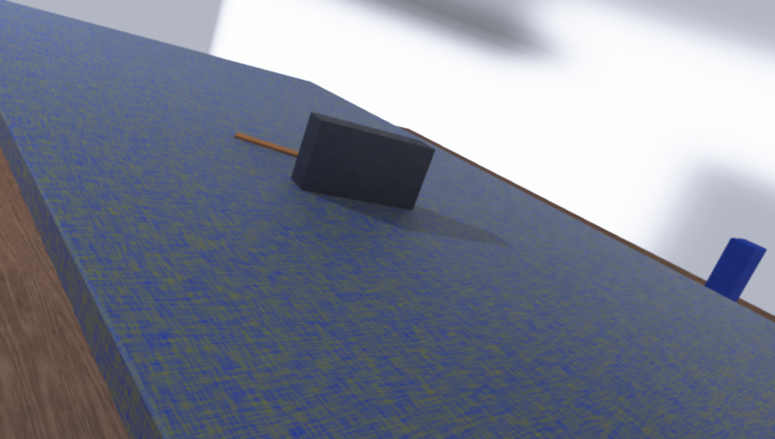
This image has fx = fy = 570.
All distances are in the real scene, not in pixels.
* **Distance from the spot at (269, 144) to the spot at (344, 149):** 7 inches
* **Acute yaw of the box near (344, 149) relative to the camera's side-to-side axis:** 28°
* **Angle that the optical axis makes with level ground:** 16°
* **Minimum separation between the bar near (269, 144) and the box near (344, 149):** 4 inches
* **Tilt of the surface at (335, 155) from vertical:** 0°
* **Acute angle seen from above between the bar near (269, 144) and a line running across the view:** 4°
